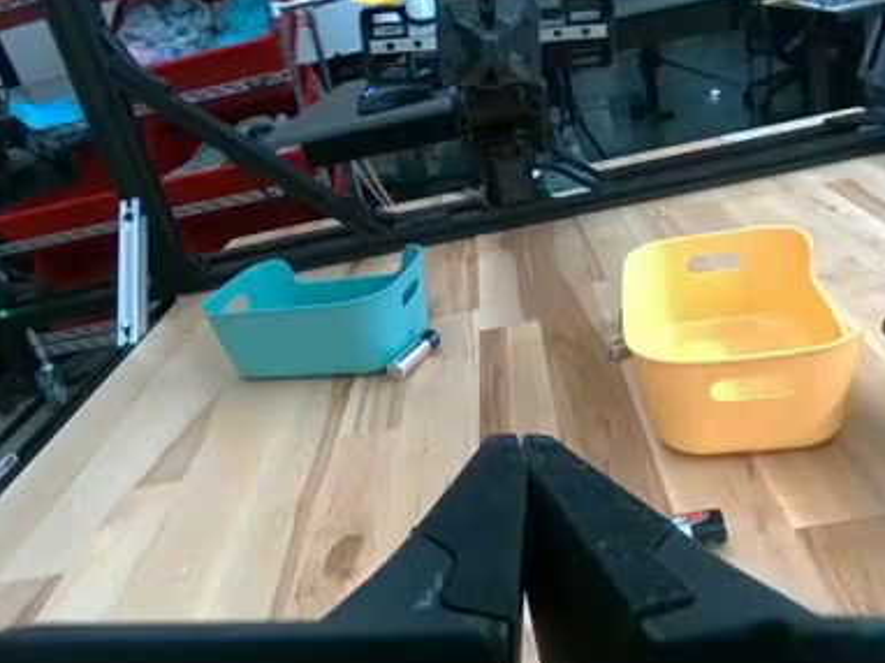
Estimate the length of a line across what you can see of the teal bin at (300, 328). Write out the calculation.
Physical size ≈ 15.0 cm
Edge pixels: (213, 327), (425, 306)
Apparent size = √((425 − 213)² + (327 − 306)²) = 213 px
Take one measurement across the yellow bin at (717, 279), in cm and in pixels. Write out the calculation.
Physical size ≈ 10.7 cm
Edge pixels: (633, 353), (858, 328)
Apparent size = √((858 − 633)² + (353 − 328)²) = 226 px
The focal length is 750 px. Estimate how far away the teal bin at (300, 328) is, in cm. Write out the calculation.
Distance = focal length × physical size ÷ apparent size = 750 × 15.0 ÷ 213 = 52.8 cm
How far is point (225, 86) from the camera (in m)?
2.288
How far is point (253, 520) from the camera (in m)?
0.398
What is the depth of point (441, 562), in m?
0.067
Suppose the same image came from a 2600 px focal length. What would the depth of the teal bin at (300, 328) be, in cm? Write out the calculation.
Distance = focal length × physical size ÷ apparent size = 2600 × 15.0 ÷ 213 = 183.1 cm
